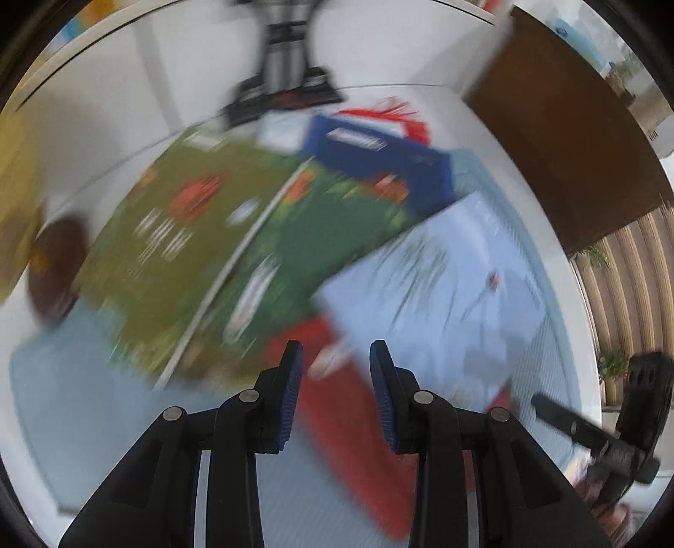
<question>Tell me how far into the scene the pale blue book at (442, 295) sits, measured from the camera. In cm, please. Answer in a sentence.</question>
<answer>The pale blue book at (442, 295) sits about 20.5 centimetres away.</answer>
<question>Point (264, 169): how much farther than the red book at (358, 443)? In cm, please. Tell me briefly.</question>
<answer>Approximately 4.8 centimetres.</answer>
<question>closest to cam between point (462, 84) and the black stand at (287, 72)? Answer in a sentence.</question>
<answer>The black stand at (287, 72) is nearer the lens.</answer>
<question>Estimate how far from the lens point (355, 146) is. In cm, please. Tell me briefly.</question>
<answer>Estimated at 25.3 centimetres.</answer>
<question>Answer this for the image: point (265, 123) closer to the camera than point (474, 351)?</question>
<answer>No.</answer>
